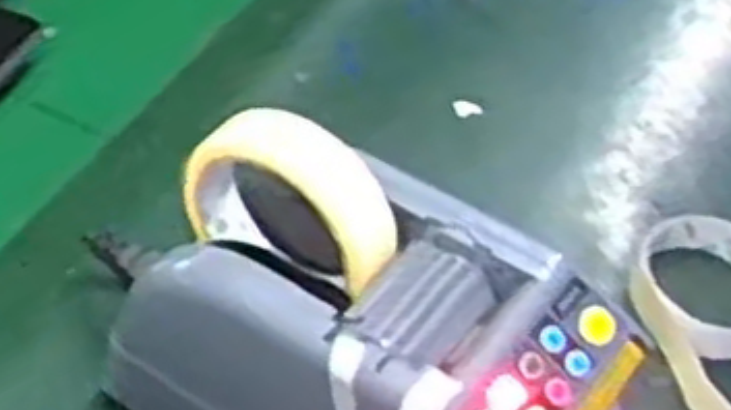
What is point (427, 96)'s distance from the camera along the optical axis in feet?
2.711

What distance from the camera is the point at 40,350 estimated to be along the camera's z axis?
642mm

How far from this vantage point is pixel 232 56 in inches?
32.17

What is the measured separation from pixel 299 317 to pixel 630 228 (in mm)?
323

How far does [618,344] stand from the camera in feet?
1.781

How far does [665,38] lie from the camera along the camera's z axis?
2.927 ft

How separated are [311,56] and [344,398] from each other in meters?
0.369

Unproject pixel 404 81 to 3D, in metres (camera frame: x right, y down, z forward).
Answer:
(0.024, -0.076, 0.840)

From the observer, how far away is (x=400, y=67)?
847 millimetres

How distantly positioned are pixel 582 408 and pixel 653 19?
1.460 ft

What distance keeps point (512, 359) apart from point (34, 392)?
24.4 centimetres

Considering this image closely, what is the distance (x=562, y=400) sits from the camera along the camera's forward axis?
0.519m

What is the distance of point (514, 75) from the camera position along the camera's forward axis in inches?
32.80

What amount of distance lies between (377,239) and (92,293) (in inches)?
7.78

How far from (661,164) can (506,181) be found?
0.096 metres

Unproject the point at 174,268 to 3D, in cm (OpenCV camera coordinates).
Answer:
(-8.0, 2.7, 55.6)

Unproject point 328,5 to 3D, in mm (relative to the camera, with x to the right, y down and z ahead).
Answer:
(-25, -129, 876)

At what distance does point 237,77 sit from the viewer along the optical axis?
2.652ft
